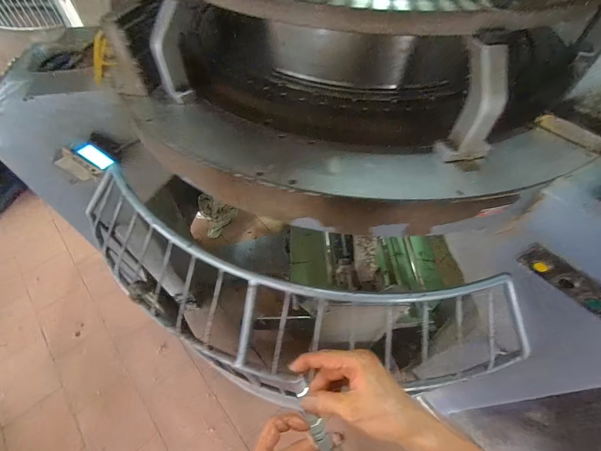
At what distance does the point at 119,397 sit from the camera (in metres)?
1.326

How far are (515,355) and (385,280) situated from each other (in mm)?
326

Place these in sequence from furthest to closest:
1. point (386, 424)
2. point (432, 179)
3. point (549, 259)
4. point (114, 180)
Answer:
point (114, 180) > point (549, 259) > point (432, 179) > point (386, 424)

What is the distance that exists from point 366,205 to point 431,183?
10.6cm

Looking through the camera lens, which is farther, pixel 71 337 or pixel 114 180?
pixel 71 337

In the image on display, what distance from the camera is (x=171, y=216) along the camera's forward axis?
1438mm

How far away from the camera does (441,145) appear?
19.62 inches

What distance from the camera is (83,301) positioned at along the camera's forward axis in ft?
5.121

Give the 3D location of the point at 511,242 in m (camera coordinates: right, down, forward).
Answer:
(0.444, 0.037, 0.622)

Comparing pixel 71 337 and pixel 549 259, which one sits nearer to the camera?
pixel 549 259

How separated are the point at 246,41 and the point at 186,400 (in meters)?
1.414

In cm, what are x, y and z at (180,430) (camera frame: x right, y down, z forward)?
(-51.5, 87.9, 126.6)

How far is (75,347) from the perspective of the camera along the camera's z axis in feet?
4.855

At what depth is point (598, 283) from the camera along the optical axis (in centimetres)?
50.2

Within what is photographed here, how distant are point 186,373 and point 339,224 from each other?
1242 millimetres

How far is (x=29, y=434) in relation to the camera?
1.265m

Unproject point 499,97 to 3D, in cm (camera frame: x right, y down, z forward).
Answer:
(28.0, -18.1, 41.6)

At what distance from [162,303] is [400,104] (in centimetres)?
71.0

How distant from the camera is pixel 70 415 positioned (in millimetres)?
1331

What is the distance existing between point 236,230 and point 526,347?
1534 mm

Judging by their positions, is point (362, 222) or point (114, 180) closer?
point (362, 222)

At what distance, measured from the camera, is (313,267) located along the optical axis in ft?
4.881

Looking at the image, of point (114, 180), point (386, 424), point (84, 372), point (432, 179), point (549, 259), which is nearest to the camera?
point (386, 424)
